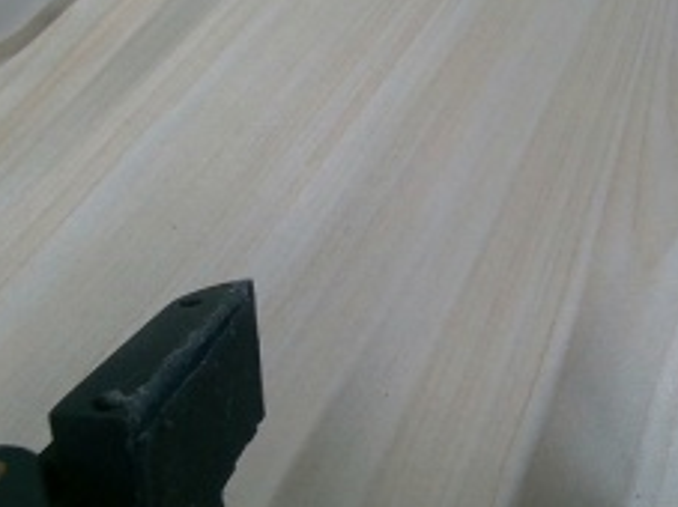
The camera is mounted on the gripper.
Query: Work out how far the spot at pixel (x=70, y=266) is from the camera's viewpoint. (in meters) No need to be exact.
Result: 0.14 meters
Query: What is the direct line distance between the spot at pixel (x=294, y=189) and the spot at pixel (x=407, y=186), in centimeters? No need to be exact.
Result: 3 centimeters
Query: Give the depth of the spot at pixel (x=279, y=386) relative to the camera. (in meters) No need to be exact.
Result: 0.13 meters
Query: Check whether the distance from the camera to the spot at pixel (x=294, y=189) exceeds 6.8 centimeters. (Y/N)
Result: Y
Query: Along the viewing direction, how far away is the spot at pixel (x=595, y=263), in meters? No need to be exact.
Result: 0.14 meters
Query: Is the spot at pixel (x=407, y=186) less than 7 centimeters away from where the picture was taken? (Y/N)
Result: N
